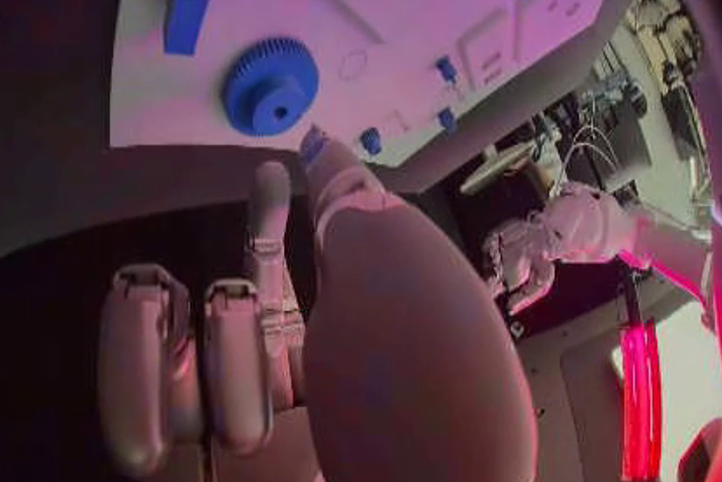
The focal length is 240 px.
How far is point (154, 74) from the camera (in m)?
0.083
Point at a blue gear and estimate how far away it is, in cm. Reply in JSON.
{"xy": [274, 82], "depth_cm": 11.1}
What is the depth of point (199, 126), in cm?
13.1
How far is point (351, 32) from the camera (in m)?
0.119
